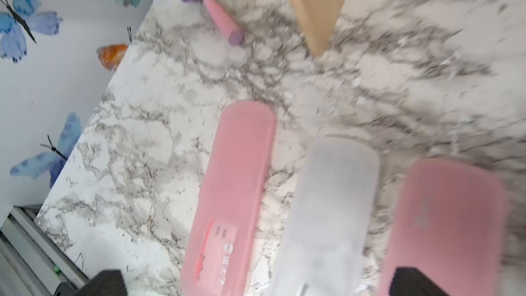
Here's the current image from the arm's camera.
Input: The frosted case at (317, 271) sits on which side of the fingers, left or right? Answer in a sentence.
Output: Measured against the claw, the frosted case at (317, 271) lies right.
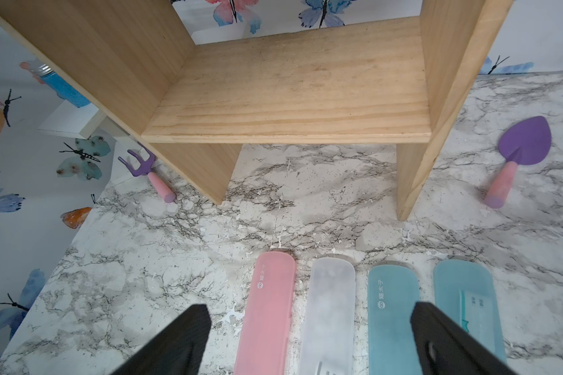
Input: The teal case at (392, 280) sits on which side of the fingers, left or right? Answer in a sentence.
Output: Measured against the claw, the teal case at (392, 280) lies right.
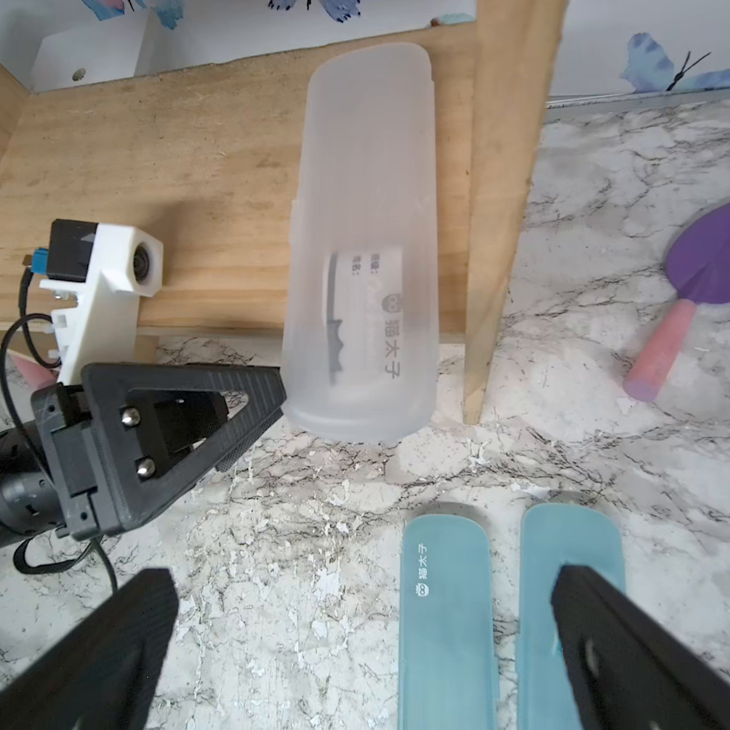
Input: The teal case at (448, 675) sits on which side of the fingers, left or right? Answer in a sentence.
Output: Measured against the claw, the teal case at (448, 675) lies right.
